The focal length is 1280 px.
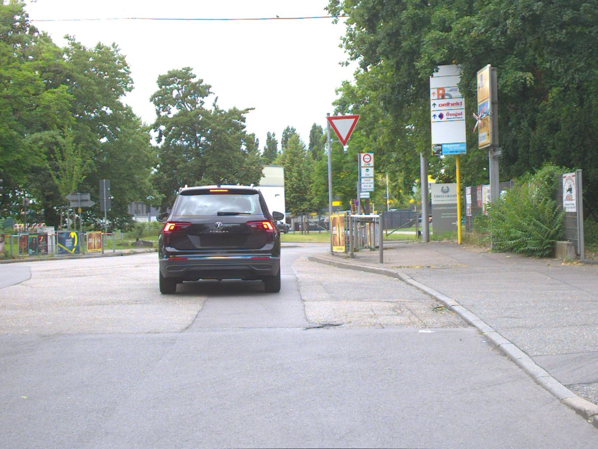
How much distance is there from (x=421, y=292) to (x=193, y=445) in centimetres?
1138

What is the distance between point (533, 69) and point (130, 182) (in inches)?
1740

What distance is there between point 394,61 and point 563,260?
20.4 meters

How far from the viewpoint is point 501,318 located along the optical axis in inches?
559

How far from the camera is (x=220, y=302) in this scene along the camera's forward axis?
1771cm

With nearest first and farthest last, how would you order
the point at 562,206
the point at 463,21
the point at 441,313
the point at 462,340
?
the point at 462,340, the point at 441,313, the point at 562,206, the point at 463,21

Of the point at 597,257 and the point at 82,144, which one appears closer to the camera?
the point at 597,257

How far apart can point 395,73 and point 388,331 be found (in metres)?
31.6

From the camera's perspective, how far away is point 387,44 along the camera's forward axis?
38.9m

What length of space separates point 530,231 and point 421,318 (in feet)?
33.4

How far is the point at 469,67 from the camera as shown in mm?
35947

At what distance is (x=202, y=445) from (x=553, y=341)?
5.19 metres

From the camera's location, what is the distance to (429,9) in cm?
3455

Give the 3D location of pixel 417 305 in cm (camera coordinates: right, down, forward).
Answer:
(157, 106, 1700)

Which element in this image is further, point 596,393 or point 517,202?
point 517,202

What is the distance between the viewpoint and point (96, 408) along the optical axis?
9269mm

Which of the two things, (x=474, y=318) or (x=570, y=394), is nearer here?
(x=570, y=394)

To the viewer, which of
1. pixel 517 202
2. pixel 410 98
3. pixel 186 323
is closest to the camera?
pixel 186 323

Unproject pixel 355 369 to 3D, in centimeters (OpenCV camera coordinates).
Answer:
(49, 124, 1100)

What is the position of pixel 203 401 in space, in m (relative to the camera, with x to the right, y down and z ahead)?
(-0.72, 1.32, 9.68)

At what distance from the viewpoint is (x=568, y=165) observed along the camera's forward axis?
2674 centimetres

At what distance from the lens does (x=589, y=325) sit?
43.4ft

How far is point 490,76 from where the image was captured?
28854mm
